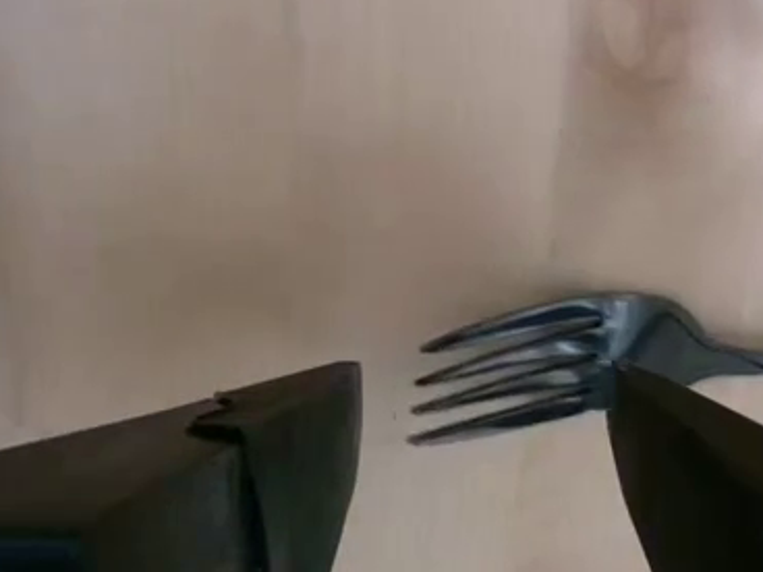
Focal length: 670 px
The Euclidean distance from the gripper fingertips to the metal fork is 4.2 centimetres.
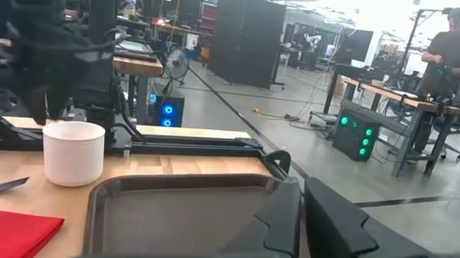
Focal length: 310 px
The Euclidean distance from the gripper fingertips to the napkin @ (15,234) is 42.6 centimetres.
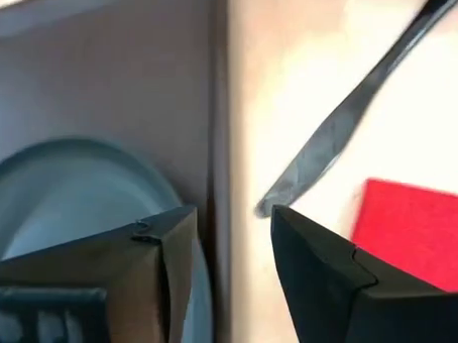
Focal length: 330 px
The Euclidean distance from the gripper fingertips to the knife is 13.3 centimetres.
